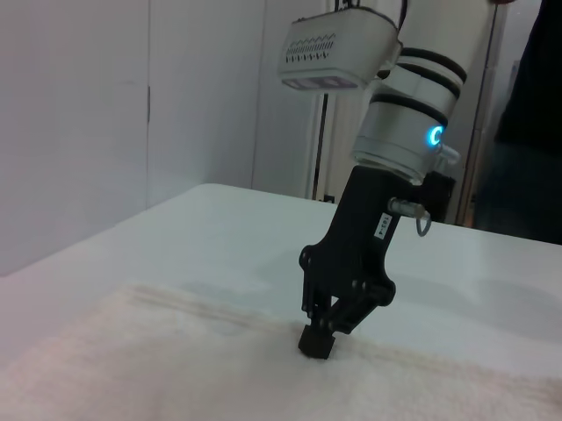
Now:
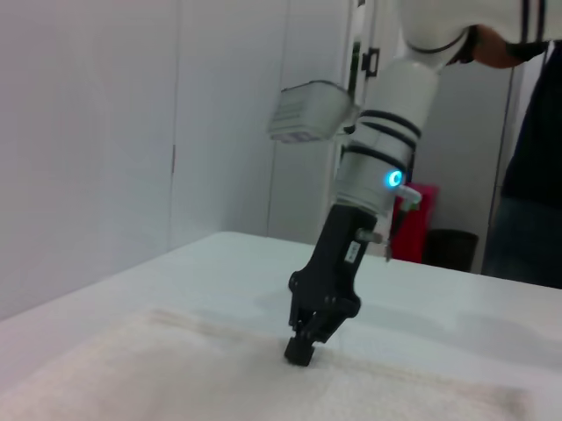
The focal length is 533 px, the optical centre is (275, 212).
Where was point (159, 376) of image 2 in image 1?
[151, 379]
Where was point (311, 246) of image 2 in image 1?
[302, 202]
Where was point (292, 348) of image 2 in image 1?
[310, 340]
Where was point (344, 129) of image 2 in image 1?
[378, 73]
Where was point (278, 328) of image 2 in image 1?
[284, 307]
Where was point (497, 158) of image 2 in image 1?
[476, 100]
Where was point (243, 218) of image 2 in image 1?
[227, 171]
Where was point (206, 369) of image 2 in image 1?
[208, 367]
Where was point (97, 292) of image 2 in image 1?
[67, 266]
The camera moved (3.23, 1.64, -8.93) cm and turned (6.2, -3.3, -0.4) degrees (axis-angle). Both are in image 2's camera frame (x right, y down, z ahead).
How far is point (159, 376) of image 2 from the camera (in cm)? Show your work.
Same point in image 1: (151, 379)
Lens distortion: small
With the camera's turn undone = (151, 379) rotated by (-6.2, 3.3, 0.4) degrees = (177, 442)
Parallax in y = 442 − 376 = 66 px
Pixels from centre = 442 − 212 = 230 px
Depth = (focal length × move down − pixels from centre × move ahead) ÷ parallax = (533 × 1.64 − 230 × (-8.93)) ÷ 66 = (874.12 − (-2053.9)) ÷ 66 = 2928.02 ÷ 66 = 44.4 cm
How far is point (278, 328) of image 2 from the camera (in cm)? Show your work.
Same point in image 1: (284, 307)
Lens distortion: small
With the camera's turn undone = (284, 307) rotated by (-6.2, 3.3, 0.4) degrees = (315, 368)
Parallax in y = 368 − 328 = 40 px
Pixels from centre = 368 − 212 = 156 px
Depth = (focal length × move down − pixels from centre × move ahead) ÷ parallax = (533 × 1.64 − 156 × (-8.93)) ÷ 40 = (874.12 − (-1393.08)) ÷ 40 = 2267.2 ÷ 40 = 56.7 cm
